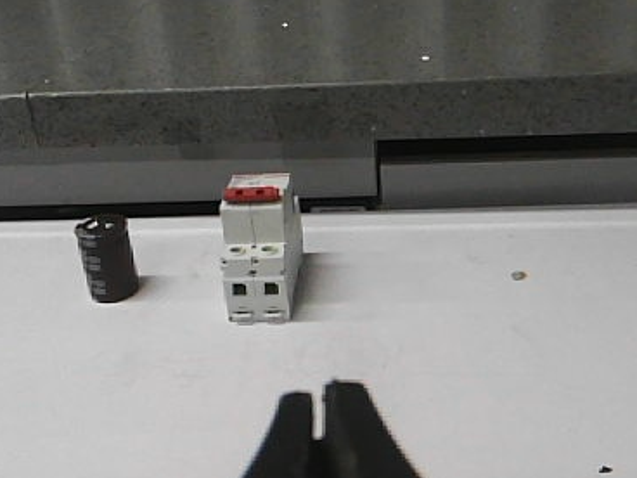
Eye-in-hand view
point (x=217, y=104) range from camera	55.1 cm.
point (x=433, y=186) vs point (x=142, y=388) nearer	Point (x=142, y=388).
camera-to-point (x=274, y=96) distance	54.6 cm.
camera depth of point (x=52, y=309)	50.8 cm.
